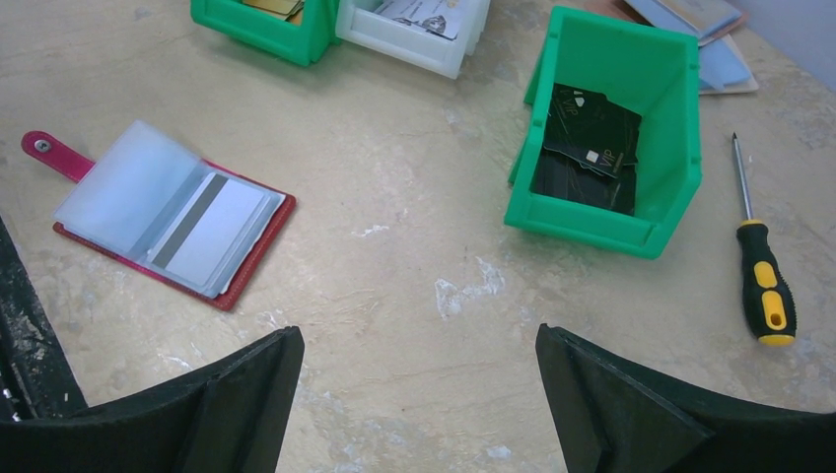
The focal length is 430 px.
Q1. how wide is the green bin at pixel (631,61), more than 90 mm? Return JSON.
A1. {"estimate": true}

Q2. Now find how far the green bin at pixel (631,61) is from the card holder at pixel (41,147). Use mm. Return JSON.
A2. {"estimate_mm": 483}

